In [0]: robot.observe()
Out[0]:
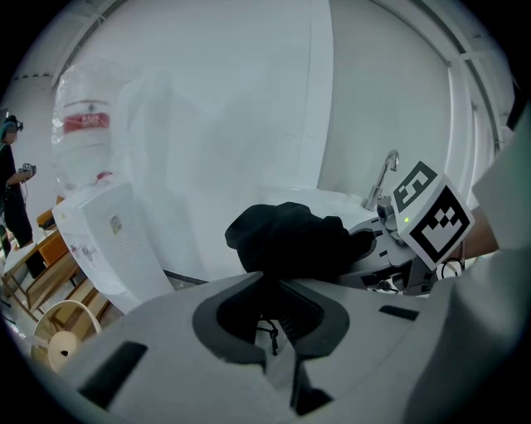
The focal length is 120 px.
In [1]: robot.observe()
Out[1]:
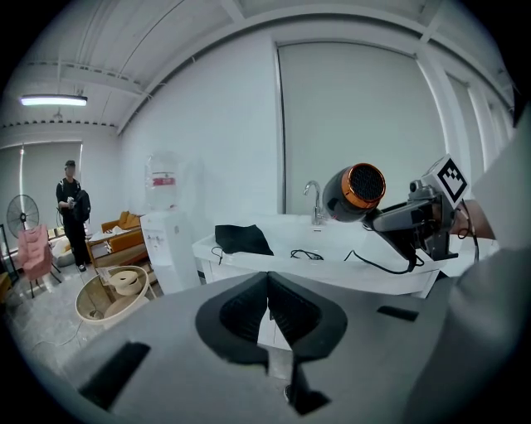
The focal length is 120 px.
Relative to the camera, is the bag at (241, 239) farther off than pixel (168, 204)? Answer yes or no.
no

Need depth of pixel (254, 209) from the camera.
0.902 metres

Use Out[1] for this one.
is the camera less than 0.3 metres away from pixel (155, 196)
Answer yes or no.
no

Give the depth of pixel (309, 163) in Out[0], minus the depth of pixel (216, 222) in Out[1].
-0.608 metres

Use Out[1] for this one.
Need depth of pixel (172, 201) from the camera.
0.907 metres

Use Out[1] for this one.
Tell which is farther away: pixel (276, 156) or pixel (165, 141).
pixel (165, 141)

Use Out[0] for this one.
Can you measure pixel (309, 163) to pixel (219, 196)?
0.386 metres

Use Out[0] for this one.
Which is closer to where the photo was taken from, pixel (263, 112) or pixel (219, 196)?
pixel (263, 112)

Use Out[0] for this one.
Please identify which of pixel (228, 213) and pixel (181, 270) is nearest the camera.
pixel (228, 213)

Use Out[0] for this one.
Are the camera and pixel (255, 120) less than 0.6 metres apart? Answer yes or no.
yes

